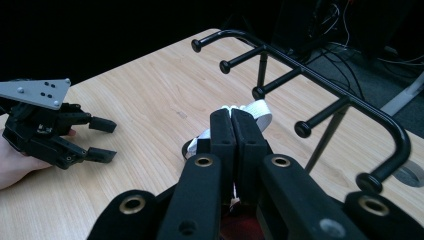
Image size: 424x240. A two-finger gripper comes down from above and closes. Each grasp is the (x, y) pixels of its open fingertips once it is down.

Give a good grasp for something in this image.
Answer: [[241, 122], [303, 87]]

